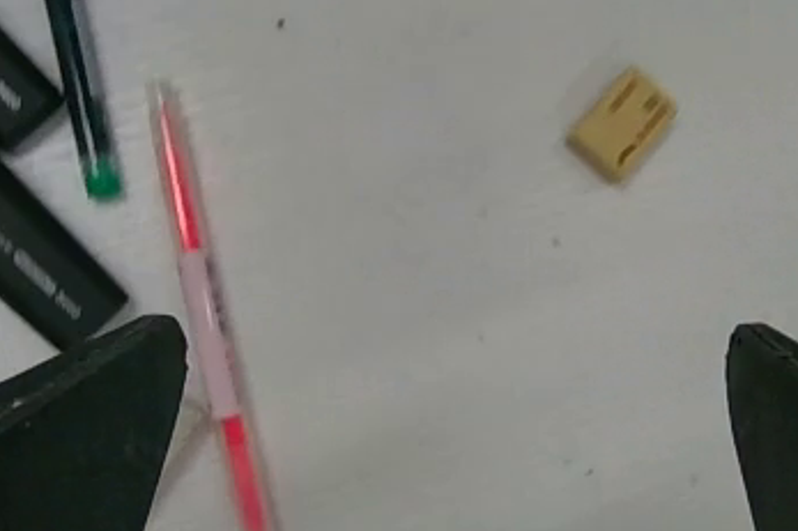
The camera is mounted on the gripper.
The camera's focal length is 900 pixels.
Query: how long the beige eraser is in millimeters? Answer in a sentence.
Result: The span of the beige eraser along its longest direction is 35 mm.
